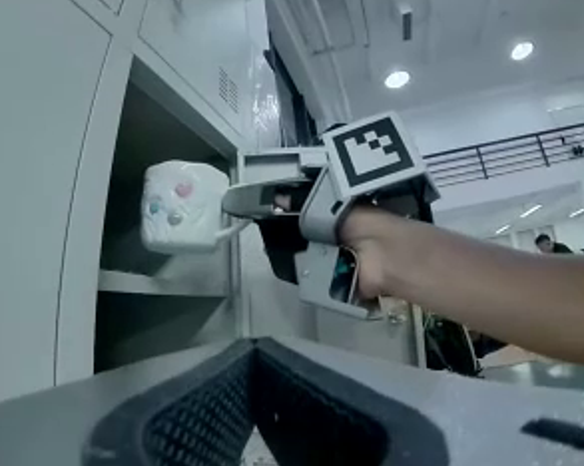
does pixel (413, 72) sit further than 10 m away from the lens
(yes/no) no
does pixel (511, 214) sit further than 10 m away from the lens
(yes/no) no
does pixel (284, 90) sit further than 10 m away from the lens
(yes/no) no
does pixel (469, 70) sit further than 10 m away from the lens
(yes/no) no
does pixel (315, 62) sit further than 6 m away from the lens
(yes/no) no
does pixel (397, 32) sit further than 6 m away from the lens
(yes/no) no
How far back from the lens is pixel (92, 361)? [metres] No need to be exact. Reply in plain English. Maybe 0.2 m.
